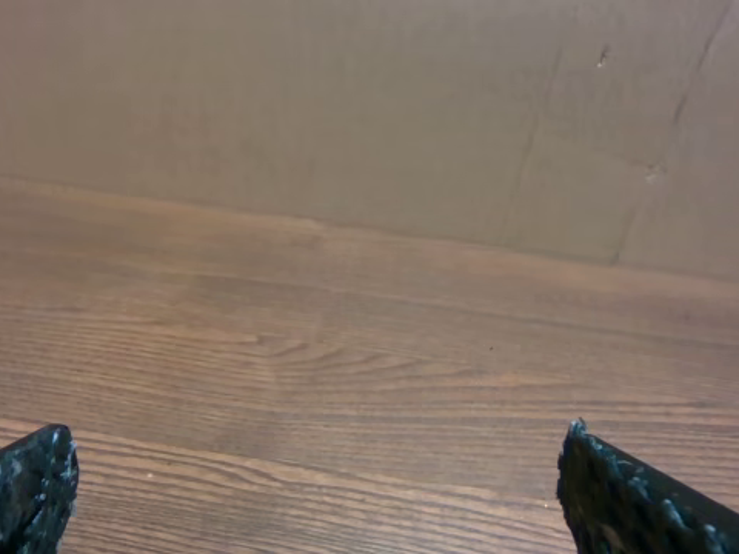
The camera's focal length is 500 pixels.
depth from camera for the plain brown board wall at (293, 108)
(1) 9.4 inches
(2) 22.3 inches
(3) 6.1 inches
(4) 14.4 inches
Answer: 2
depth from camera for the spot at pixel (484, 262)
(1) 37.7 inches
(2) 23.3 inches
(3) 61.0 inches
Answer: 2
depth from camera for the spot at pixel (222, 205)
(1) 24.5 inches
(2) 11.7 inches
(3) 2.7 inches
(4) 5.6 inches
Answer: 1
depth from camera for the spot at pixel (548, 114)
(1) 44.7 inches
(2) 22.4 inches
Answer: 2
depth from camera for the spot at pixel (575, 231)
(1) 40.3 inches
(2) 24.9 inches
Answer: 2
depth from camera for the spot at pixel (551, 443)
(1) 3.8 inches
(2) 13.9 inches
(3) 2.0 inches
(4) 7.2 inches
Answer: 2
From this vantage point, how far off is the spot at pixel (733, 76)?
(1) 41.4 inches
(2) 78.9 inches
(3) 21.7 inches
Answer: 3
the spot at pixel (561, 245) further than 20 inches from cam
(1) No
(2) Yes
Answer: 2
